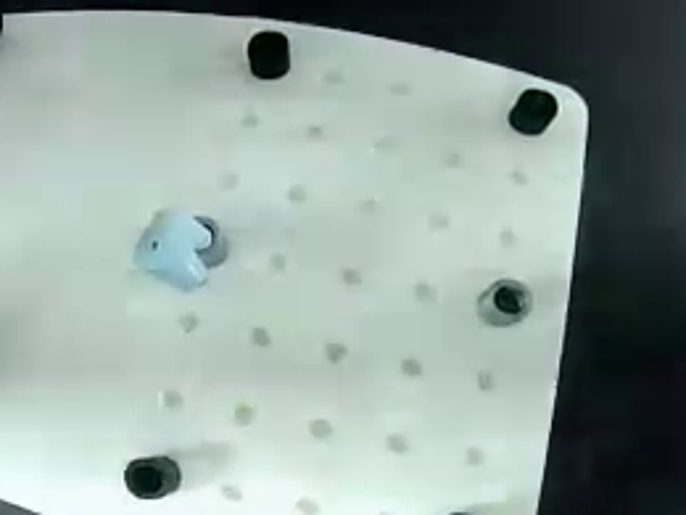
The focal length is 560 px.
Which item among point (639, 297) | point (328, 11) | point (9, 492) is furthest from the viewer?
point (328, 11)

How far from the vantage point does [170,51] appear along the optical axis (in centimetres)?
17.0

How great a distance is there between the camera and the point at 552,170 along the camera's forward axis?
6.27 inches

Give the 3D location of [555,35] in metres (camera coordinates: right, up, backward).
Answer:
(0.071, 0.085, -0.184)

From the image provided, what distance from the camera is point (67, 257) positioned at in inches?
5.89

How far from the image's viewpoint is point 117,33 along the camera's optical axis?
17.4cm

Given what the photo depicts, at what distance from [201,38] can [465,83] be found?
86mm

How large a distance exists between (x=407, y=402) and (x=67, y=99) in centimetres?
14.6

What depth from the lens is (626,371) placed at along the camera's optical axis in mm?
147

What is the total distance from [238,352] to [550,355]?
8.3cm

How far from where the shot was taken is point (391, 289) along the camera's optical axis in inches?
5.80

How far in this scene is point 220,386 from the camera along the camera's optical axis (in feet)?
0.457

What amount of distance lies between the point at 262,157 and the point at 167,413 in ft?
0.242

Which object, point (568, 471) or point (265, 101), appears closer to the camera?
point (568, 471)

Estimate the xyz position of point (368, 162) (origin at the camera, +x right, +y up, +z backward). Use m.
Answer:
(0.006, 0.027, -0.158)

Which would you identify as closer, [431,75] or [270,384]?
[270,384]

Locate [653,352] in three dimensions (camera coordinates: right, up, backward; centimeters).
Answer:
(9.3, -2.7, -14.9)

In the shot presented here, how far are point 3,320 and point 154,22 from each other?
0.345 ft

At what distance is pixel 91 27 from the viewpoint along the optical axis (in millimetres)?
175

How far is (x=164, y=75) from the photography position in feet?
0.550

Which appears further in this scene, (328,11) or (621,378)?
(328,11)

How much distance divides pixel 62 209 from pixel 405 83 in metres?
0.109

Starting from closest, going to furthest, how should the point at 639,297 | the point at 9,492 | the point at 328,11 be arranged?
the point at 9,492 < the point at 639,297 < the point at 328,11
